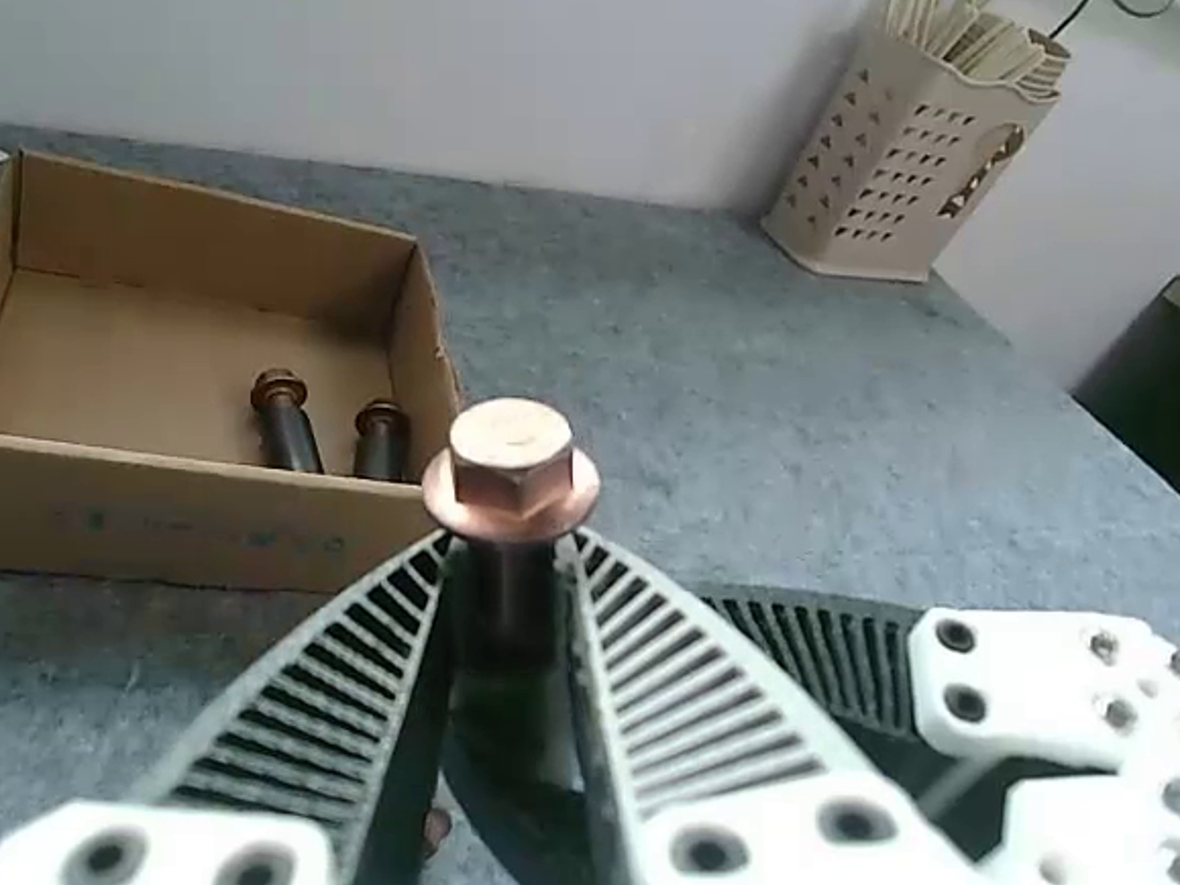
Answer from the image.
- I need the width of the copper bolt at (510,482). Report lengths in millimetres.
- 19 mm
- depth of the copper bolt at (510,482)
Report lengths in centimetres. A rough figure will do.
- 10 cm
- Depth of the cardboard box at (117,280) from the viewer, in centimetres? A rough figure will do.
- 37 cm
